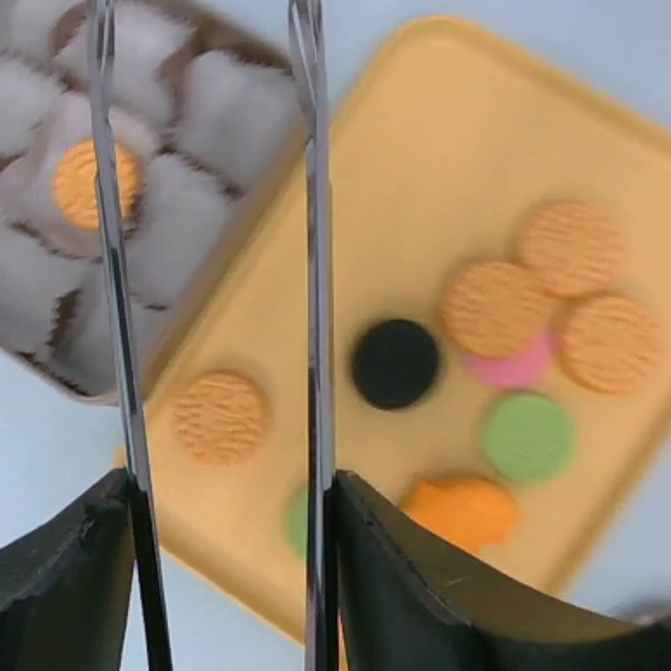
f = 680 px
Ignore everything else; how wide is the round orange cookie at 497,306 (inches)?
Around 1.9 in

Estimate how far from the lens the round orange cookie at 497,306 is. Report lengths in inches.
Around 12.6 in

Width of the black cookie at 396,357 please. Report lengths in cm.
Around 4.2 cm

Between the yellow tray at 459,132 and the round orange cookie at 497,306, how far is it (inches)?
Around 3.7 in

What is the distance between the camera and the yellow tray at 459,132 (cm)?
Around 34.1 cm

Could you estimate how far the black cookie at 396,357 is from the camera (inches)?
Around 13.1 in

